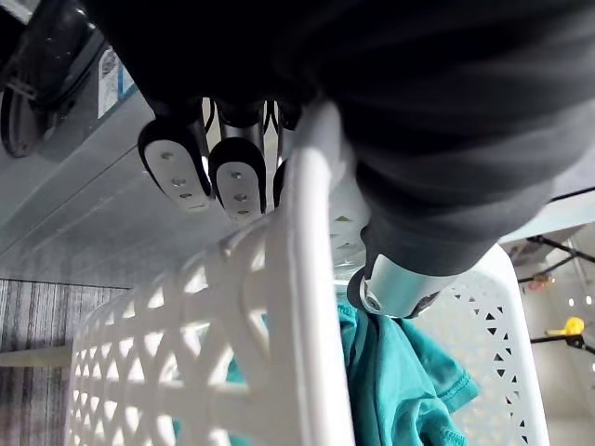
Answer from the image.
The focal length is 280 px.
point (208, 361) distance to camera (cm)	7.5
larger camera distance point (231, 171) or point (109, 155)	point (109, 155)
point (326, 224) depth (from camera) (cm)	5.8
